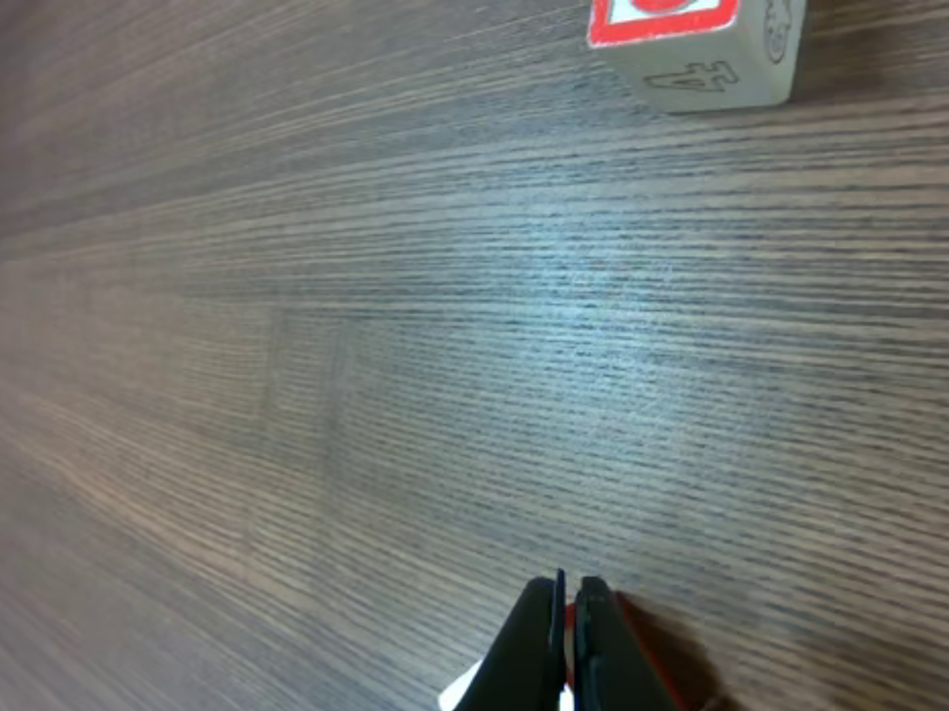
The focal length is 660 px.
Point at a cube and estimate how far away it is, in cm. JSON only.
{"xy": [699, 51], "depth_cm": 11.4}
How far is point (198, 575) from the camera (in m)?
0.24
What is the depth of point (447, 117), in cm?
18.5
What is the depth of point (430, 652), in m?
0.17
